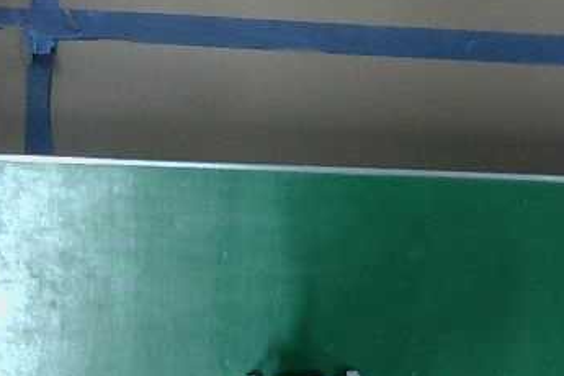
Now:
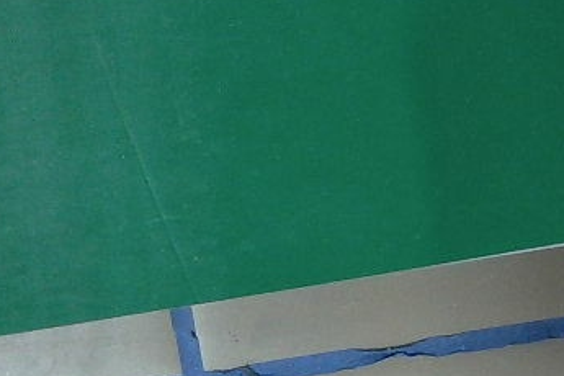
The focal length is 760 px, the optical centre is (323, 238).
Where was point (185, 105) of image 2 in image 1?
out of view
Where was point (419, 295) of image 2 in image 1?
out of view
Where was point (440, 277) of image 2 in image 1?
out of view
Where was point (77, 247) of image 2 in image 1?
out of view
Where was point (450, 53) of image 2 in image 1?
out of view
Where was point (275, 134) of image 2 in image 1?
out of view
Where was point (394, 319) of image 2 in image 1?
out of view
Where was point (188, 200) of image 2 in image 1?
out of view
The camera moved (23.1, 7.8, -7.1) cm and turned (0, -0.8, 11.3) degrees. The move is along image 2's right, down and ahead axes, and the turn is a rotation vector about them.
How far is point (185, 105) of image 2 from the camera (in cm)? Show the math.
In image 1: out of view, so can't triangulate
Depth by eye: about 27.2 cm
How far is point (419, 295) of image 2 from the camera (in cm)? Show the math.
In image 1: out of view, so can't triangulate
Depth by eye: about 34.9 cm
